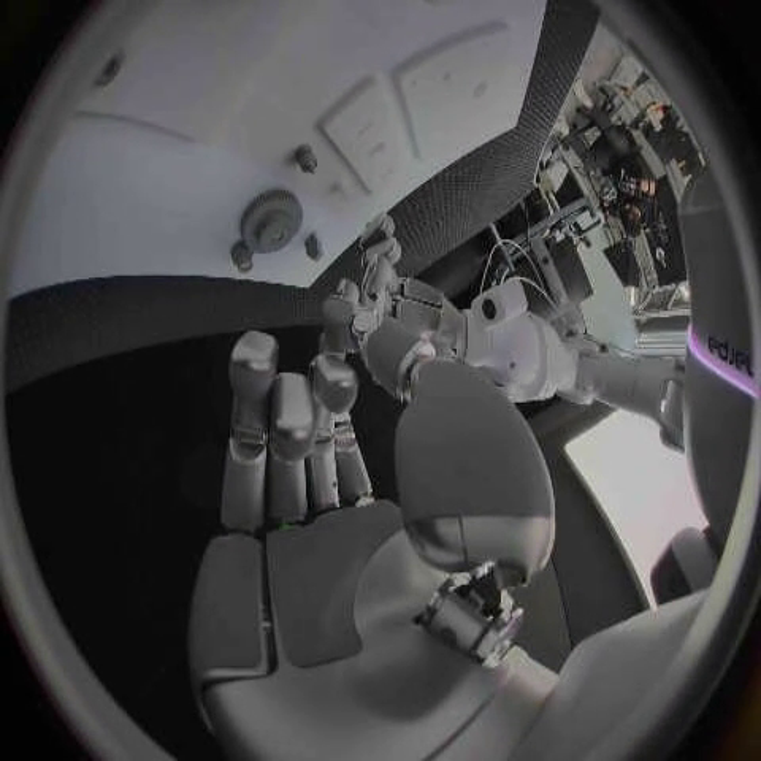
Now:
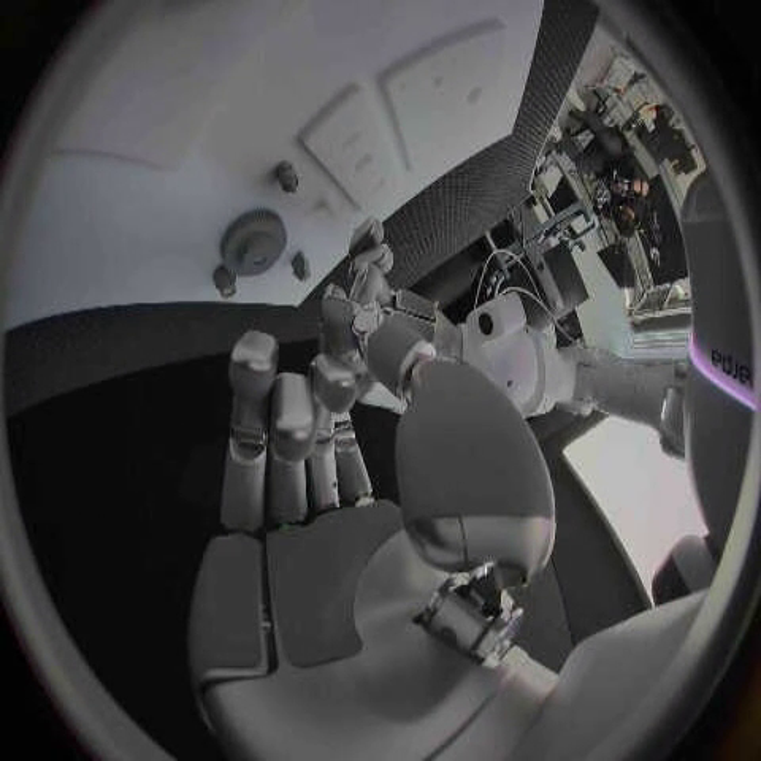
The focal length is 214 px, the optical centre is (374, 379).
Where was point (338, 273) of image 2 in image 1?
[351, 255]
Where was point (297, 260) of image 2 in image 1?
[310, 241]
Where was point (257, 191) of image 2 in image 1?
[277, 171]
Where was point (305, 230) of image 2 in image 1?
[320, 212]
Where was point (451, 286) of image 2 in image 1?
[456, 275]
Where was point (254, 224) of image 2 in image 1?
[273, 203]
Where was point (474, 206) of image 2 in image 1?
[480, 196]
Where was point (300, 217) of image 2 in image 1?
[316, 199]
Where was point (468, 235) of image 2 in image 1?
[474, 224]
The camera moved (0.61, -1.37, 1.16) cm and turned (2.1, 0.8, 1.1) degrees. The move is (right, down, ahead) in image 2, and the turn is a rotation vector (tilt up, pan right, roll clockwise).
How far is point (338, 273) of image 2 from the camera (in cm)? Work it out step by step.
Match in image 1: (351, 255)
Lens distortion: too large to triangulate
Estimated depth ~ 32.9 cm
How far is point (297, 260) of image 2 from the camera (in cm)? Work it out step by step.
Match in image 1: (310, 241)
Lens distortion: too large to triangulate
Estimated depth ~ 22.1 cm
